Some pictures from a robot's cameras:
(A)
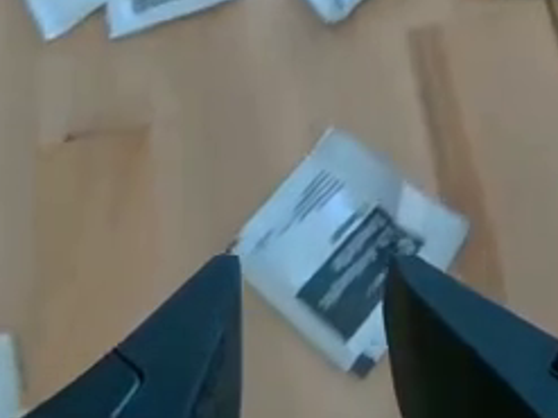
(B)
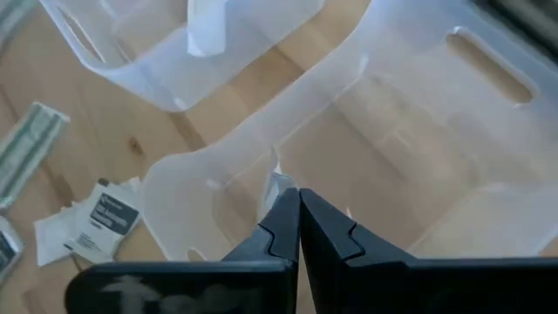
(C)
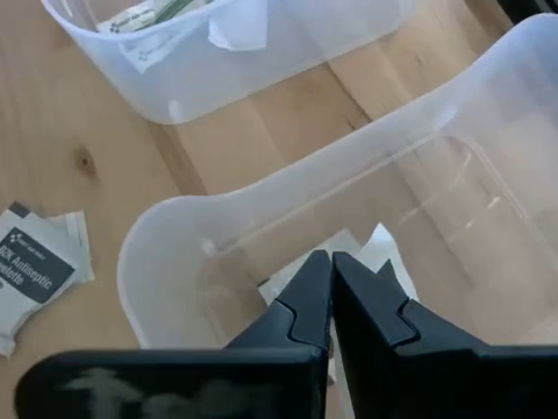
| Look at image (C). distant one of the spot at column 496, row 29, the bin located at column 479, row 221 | the spot at column 496, row 29 |
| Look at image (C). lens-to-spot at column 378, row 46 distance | 23.1 centimetres |
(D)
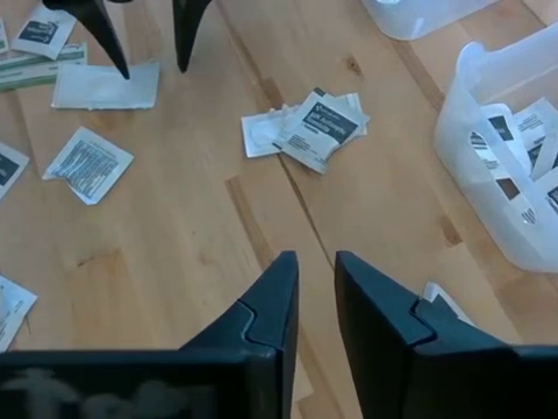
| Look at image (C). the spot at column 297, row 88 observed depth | 21.9 centimetres |
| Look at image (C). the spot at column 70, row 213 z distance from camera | 19.0 centimetres |
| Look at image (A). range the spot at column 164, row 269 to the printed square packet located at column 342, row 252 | 5.6 centimetres |
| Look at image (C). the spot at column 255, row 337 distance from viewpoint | 6.2 centimetres |
